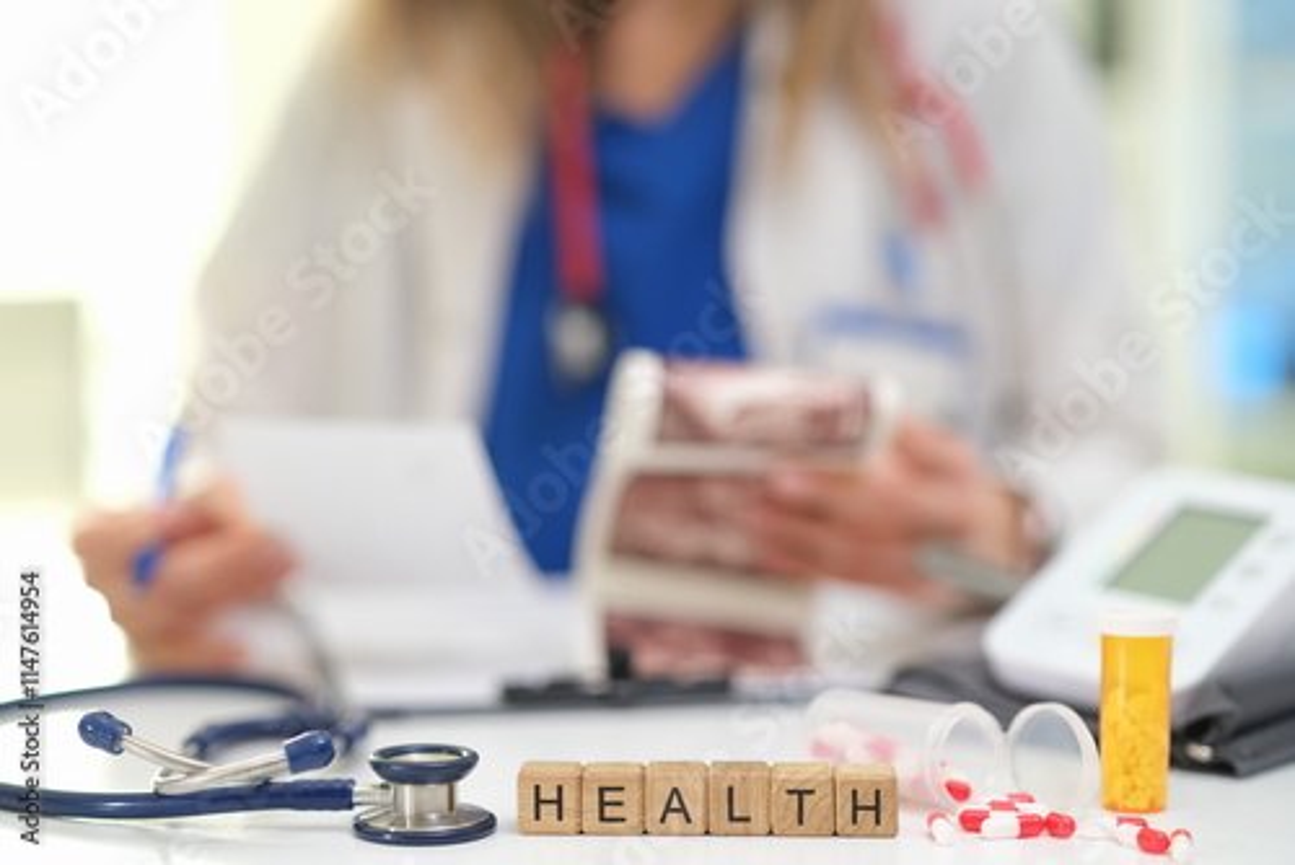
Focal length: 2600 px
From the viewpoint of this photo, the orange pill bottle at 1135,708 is 3.3 ft away.
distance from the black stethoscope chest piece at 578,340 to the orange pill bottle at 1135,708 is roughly 2.3 ft
